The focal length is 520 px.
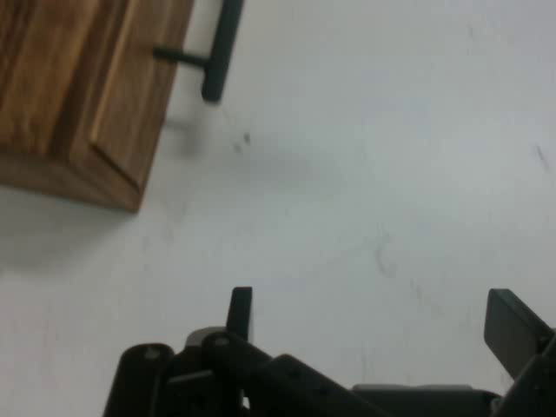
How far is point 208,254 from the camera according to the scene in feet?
1.40

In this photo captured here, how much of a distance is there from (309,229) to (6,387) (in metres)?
0.27

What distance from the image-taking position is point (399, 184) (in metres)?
0.44

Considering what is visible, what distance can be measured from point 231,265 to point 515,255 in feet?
0.74

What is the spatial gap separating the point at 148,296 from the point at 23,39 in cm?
20.7

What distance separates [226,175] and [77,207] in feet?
0.41

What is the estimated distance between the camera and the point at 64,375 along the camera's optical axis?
40.9 cm

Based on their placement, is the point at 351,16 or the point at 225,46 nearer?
the point at 225,46

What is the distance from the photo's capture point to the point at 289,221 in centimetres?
43.2

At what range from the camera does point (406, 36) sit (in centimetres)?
46.8

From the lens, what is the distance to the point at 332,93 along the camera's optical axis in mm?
457

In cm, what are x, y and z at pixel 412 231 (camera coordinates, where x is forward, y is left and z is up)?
(42.8, -10.9, -1.9)

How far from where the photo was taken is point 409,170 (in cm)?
44.0

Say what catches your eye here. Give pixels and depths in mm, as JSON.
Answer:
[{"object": "handle", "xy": [219, 51], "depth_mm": 380}]

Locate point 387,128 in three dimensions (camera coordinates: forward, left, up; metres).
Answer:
(0.449, -0.092, 0.068)

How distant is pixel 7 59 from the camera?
12.18 inches
